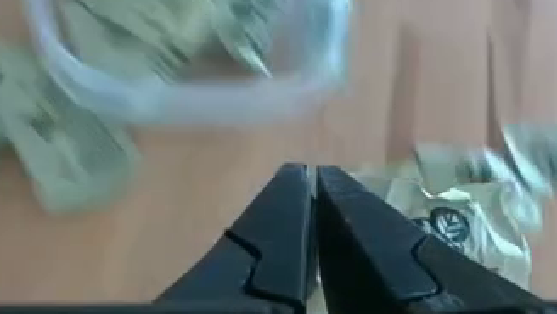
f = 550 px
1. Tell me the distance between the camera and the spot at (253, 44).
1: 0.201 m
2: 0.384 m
1
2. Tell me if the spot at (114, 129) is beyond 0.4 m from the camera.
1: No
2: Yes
1
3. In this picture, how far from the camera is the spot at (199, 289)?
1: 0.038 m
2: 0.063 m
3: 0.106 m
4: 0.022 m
2
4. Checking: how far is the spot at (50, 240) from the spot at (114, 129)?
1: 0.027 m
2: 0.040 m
2
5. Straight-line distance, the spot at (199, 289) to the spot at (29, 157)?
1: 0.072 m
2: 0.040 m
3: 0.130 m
3
